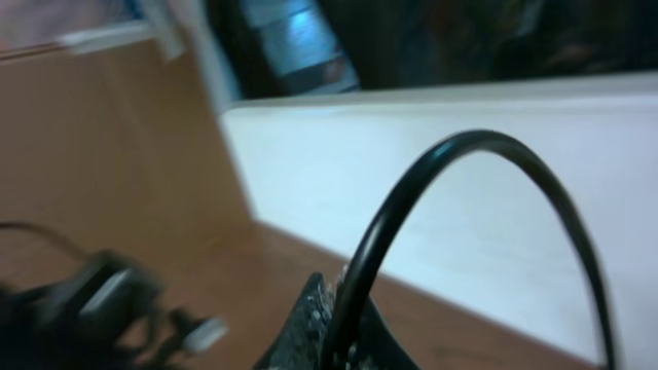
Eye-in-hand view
**From where the camera is, is the point at <387, 273> the more distant one compared to the point at <426, 198>? Format: JSON**
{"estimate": true}

**What's the extra depth of the point at <187, 207> beyond the point at <637, 298>, in centimeters? Format: JSON**
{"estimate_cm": 55.8}

**How far apart, point to point, are the point at <387, 273> and the point at <187, 207>, in centimeters? Format: JSON**
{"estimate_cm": 59.0}

